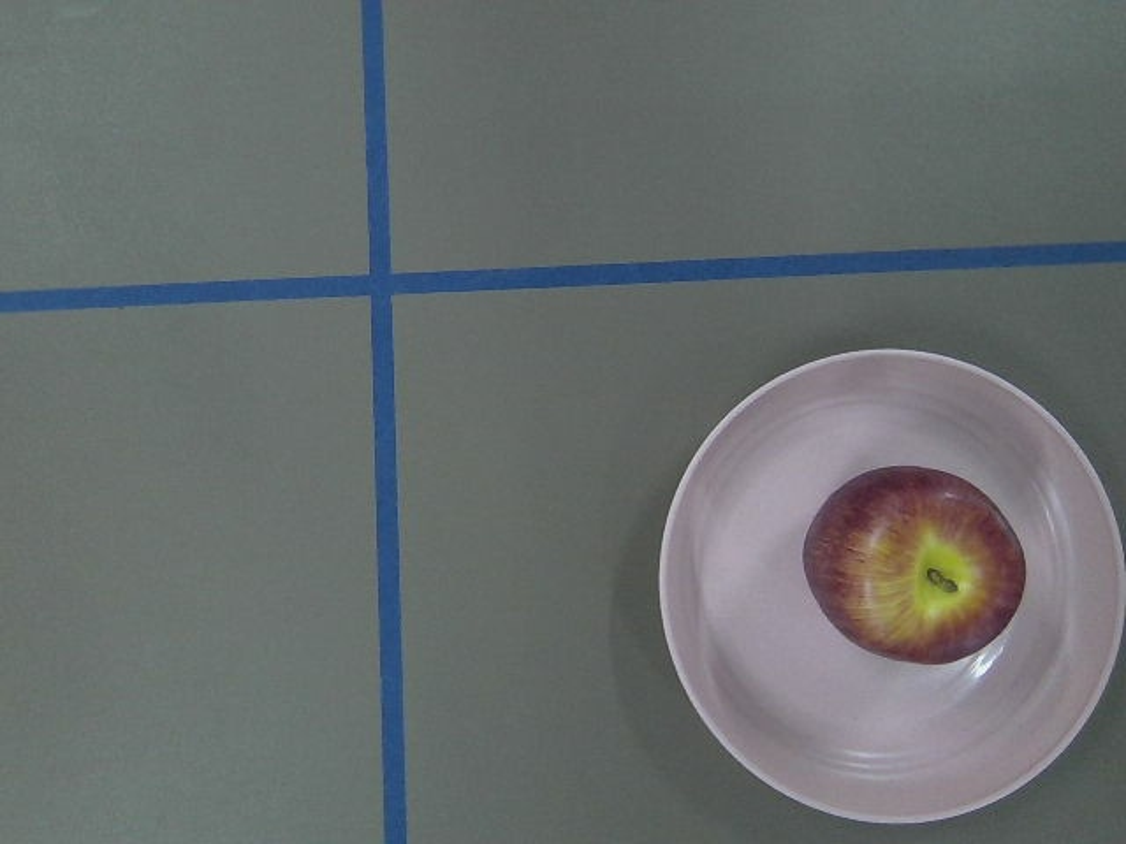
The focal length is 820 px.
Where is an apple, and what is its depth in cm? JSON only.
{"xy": [913, 565], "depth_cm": 30.7}
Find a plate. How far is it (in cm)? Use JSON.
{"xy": [739, 528], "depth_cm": 37.3}
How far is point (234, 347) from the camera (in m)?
0.387
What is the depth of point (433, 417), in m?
0.384
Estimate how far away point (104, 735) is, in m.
0.375
